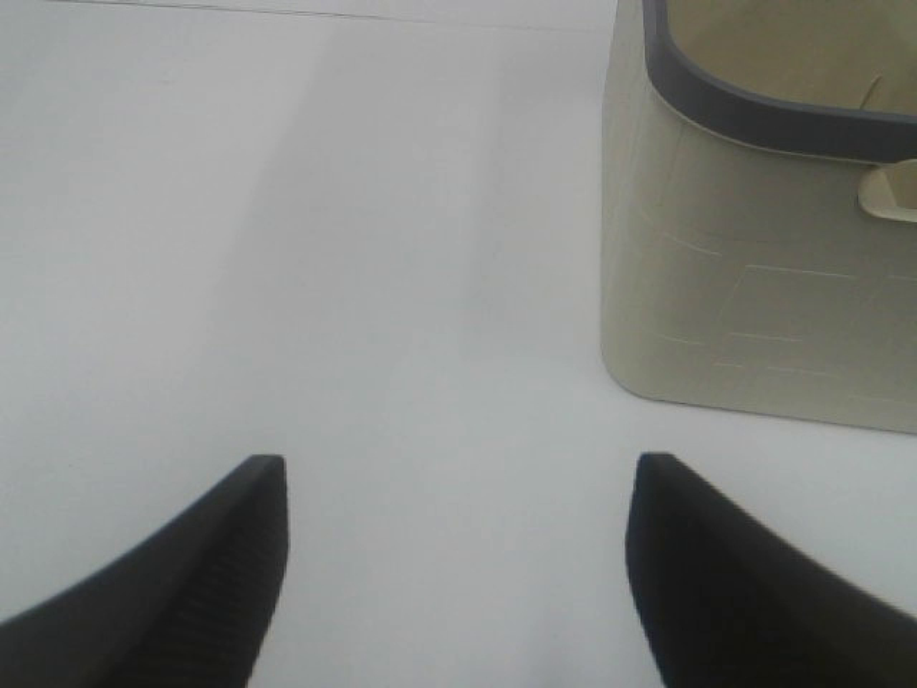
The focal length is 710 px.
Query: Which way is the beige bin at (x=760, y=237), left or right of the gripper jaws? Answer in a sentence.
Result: Compared with the jaws, the beige bin at (x=760, y=237) is off to the right.
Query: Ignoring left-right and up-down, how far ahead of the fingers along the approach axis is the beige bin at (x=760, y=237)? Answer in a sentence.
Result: The forward distance from the fingertips along the gripper's axis to the beige bin at (x=760, y=237) is 20.2 cm.
